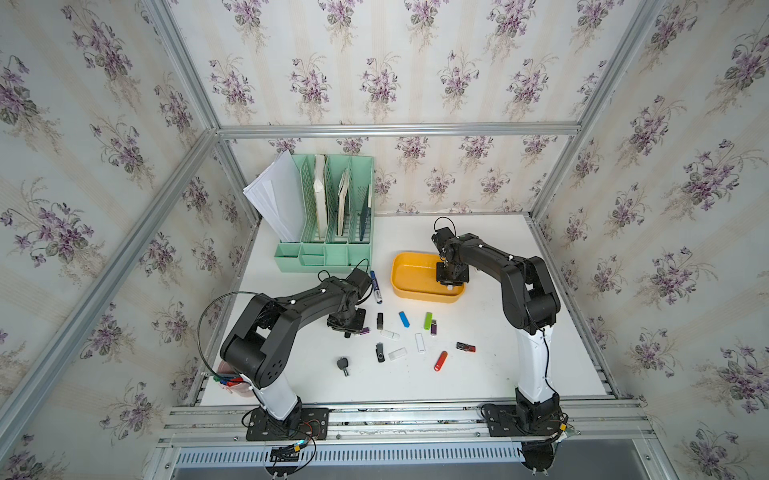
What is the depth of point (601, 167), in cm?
91.7
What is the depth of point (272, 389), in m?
0.536
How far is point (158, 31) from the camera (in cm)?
72.8
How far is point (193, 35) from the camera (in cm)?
77.6
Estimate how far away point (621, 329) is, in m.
0.851
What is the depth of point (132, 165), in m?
0.670
